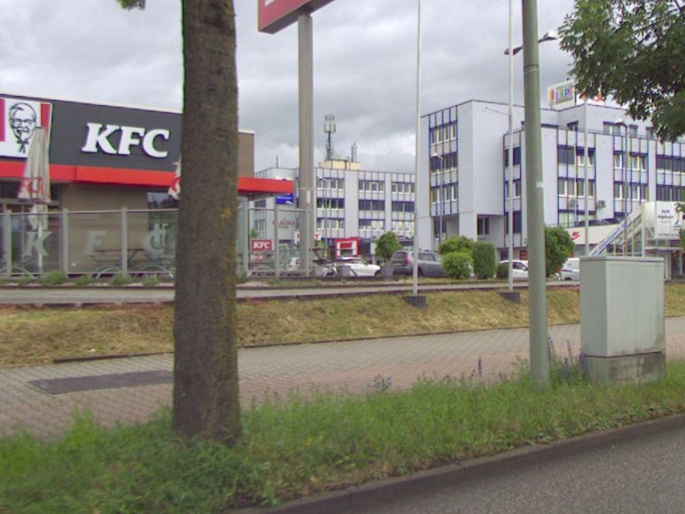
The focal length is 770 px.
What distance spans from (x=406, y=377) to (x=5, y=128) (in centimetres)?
1933

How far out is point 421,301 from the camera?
15.8 m

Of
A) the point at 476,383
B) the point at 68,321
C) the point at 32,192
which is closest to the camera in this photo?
the point at 476,383

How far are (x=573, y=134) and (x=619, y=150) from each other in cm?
779

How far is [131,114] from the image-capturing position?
26.3 m

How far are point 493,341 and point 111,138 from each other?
17151 millimetres

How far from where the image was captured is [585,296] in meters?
8.02

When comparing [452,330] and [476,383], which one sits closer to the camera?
[476,383]

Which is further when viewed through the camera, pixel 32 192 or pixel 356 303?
pixel 32 192

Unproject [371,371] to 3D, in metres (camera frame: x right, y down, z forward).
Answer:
(0.37, 1.40, 9.74)

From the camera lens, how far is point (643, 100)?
37.4 ft

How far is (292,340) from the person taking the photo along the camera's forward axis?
1240cm

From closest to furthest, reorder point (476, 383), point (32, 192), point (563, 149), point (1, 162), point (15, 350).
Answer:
point (476, 383) → point (15, 350) → point (32, 192) → point (1, 162) → point (563, 149)

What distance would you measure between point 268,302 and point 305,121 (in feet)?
43.9

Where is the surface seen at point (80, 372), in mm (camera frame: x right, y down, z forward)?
(-3138, 1339, 9295)

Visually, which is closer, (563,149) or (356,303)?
(356,303)

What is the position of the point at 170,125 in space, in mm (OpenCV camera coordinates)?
(-6010, -4448, 27080)

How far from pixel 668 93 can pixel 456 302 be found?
280 inches

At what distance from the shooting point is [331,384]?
8.74 m

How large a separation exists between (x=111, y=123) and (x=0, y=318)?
50.5 feet

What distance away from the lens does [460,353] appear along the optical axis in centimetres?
1128

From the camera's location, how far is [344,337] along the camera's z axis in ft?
42.9

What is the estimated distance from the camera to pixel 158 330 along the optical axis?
12.0 meters
